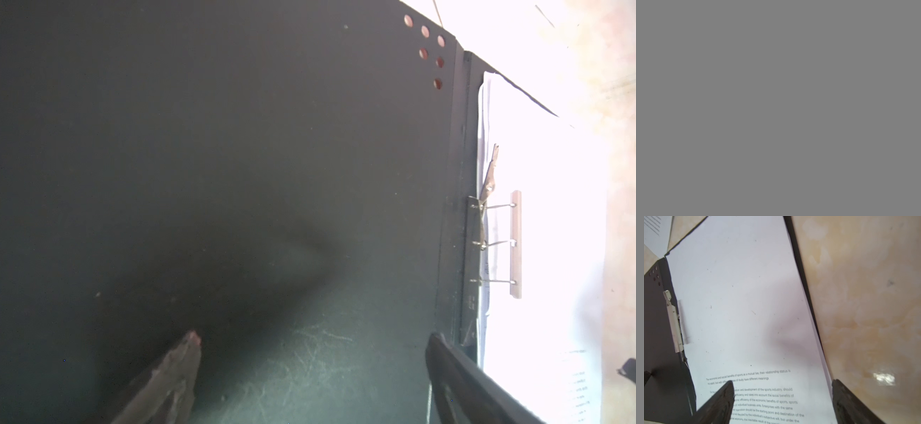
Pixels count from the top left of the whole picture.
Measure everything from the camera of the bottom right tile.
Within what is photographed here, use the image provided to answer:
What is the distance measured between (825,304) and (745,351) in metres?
0.111

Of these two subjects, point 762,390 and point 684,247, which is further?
point 684,247

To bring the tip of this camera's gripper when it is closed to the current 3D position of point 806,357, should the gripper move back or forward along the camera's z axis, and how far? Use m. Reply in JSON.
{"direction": "forward", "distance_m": 0.028}

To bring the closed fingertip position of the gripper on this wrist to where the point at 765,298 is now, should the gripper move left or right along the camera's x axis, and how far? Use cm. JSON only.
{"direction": "left", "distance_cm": 1.9}

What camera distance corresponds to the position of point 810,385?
0.402 ft

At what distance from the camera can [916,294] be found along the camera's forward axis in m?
0.089

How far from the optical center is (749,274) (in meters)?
0.140

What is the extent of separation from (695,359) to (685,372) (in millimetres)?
42

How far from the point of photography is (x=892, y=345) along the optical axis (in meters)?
0.097

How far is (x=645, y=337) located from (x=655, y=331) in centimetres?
4.9

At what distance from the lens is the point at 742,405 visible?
6.33 inches

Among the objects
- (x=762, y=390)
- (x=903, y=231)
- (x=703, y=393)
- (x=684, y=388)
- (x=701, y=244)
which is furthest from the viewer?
(x=684, y=388)

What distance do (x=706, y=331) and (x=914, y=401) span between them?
0.242 metres

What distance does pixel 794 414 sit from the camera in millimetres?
132

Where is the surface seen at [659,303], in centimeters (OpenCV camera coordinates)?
(-24.4, -3.1, 22.8)

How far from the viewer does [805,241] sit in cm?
11.8

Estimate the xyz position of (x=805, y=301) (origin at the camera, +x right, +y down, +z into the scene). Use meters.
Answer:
(0.024, -0.017, 0.119)

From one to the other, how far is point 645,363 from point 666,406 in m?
0.111

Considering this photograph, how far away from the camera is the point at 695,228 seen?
0.178m

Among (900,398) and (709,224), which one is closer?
(900,398)

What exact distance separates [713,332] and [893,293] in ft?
0.690

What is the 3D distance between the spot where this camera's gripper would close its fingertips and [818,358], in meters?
0.047

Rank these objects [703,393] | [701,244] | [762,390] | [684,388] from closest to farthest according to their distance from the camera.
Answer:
[762,390] < [701,244] < [703,393] < [684,388]

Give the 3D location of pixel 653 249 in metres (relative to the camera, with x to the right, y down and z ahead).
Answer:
(-0.259, -0.133, 0.234)

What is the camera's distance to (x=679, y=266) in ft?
0.633

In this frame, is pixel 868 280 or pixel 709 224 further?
pixel 709 224

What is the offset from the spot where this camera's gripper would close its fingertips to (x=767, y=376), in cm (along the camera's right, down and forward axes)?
(-1.8, 1.4, 4.7)
